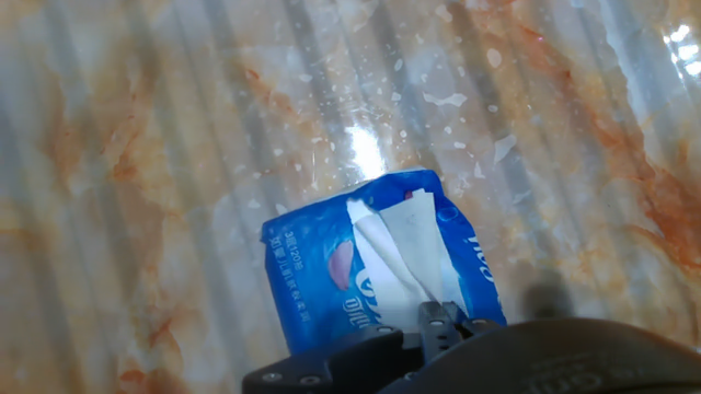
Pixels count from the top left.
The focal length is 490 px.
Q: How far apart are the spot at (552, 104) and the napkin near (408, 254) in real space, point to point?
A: 14.9 centimetres
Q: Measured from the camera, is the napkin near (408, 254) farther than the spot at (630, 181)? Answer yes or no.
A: no
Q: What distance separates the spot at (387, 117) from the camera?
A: 28.8 centimetres
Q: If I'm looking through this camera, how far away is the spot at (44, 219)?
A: 28.2 centimetres
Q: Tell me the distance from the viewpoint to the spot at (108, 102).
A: 28.7 centimetres
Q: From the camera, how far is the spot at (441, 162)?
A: 28.7 centimetres
